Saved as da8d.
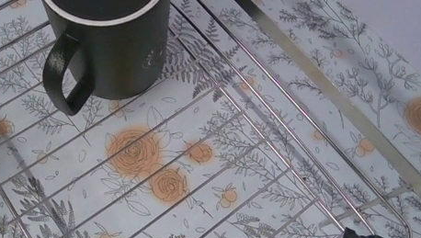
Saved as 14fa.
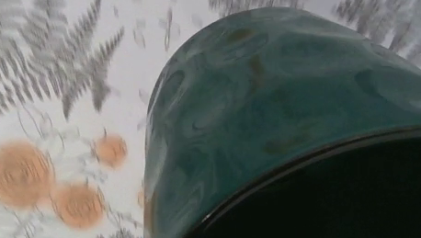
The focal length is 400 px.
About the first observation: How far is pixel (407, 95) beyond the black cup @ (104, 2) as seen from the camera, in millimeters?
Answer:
167
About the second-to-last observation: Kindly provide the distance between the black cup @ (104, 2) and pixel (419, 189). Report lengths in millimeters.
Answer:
207
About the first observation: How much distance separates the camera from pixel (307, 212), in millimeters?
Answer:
335
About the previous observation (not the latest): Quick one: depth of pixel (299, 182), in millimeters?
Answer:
344
